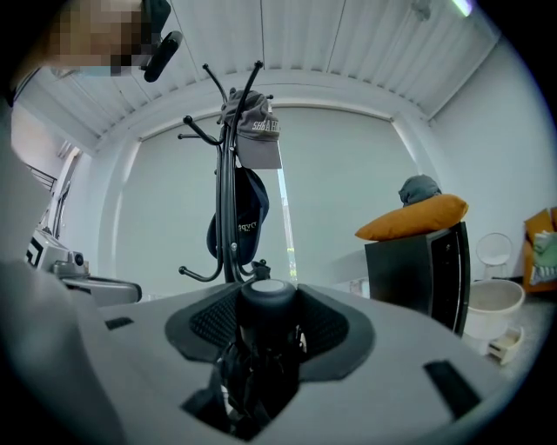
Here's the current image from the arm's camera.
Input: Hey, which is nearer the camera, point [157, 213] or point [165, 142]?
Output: Point [157, 213].
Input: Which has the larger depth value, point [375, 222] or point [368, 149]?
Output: Point [368, 149].
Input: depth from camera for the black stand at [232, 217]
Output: 26.8 centimetres.
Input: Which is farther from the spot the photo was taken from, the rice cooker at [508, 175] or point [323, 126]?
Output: The camera can't see the rice cooker from here.
